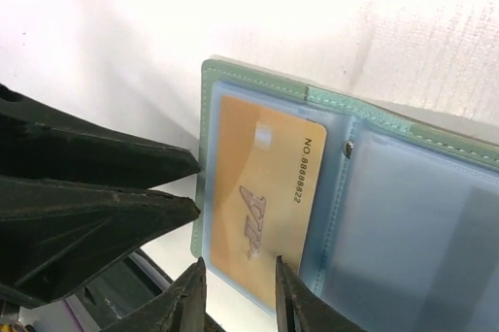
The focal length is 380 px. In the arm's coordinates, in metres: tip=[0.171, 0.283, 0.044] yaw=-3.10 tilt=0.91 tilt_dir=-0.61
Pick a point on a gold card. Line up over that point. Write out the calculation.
Gold card: pixel (269, 149)
Spot straight below the gripper: (274, 256)
Error right in the picture ≈ -0.003 m
Error up in the picture ≈ 0.045 m
Picture right, in the arm's axes = (cos(yaw), sin(yaw)) = (cos(-3.10), sin(-3.10)) = (-0.999, -0.042)
Picture up, in the arm's axes = (-sin(yaw), cos(yaw)) = (0.042, -0.999)
Move = error right * picture right + error up * picture up = -0.003 * (-0.999, -0.042) + 0.045 * (0.042, -0.999) = (0.005, -0.045) m
Target = tip + move = (0.171, 0.283) + (0.005, -0.045) = (0.176, 0.238) m
Length of the move = sqrt(0.005^2 + (-0.045)^2) = 0.045 m
Lined up before moving (within 0.02 m)? 0.045 >= 0.02, so no
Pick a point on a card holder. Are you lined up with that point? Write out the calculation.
Card holder: pixel (435, 229)
Spot straight below the gripper: (274, 256)
Error right in the picture ≈ 0.062 m
Error up in the picture ≈ 0.029 m
Picture right, in the arm's axes = (cos(yaw), sin(yaw)) = (cos(-3.10), sin(-3.10)) = (-0.999, -0.042)
Picture up, in the arm's axes = (-sin(yaw), cos(yaw)) = (0.042, -0.999)
Move = error right * picture right + error up * picture up = 0.062 * (-0.999, -0.042) + 0.029 * (0.042, -0.999) = (-0.061, -0.032) m
Target = tip + move = (0.171, 0.283) + (-0.061, -0.032) = (0.110, 0.251) m
Length of the move = sqrt((-0.061)^2 + (-0.032)^2) = 0.069 m
Lined up (within 0.02 m)? 0.069 >= 0.02, so no
